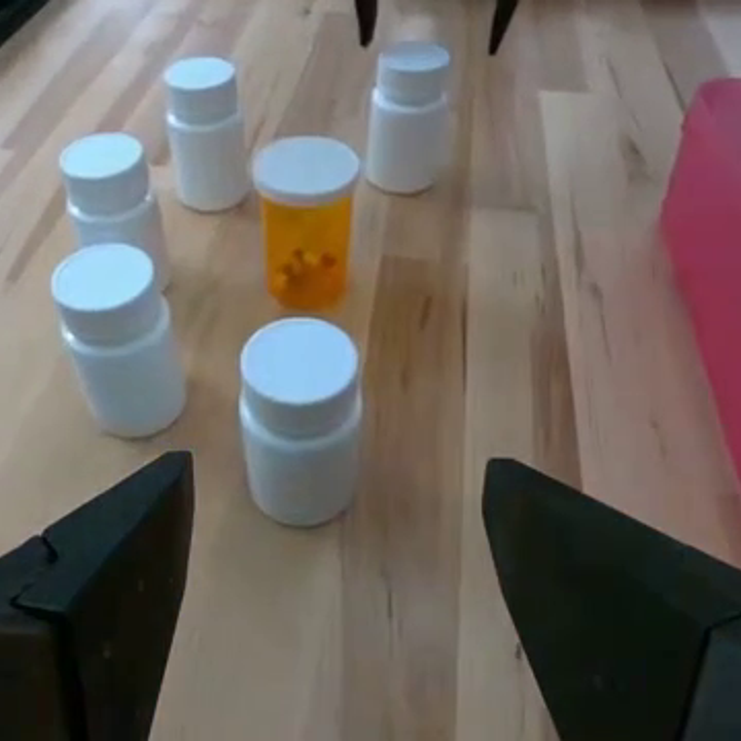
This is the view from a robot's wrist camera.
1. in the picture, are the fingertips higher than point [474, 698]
Yes.
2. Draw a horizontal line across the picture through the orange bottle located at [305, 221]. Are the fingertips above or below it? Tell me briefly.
In the picture, the fingertips are below the orange bottle located at [305, 221].
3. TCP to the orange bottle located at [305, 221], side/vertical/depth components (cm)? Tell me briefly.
Estimate: 0.4 cm to the left, 2.2 cm up and 18.5 cm forward.
